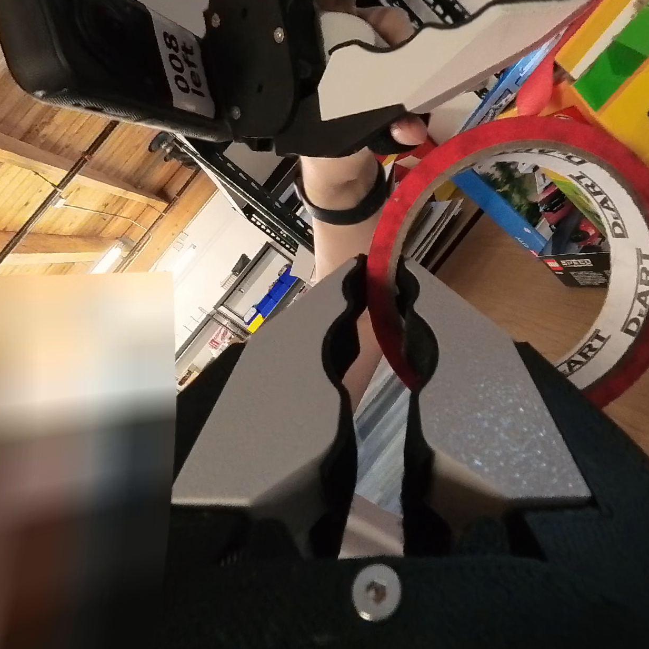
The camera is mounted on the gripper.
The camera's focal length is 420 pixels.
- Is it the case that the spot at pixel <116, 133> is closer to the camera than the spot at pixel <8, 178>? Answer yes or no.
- No.
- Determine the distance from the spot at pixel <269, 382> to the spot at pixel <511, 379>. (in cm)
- Just about 4.9 centimetres.
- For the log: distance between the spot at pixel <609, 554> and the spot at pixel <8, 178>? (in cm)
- The distance is about 446.2 centimetres.
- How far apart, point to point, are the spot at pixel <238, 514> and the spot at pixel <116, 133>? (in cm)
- Estimated: 513.7 centimetres.
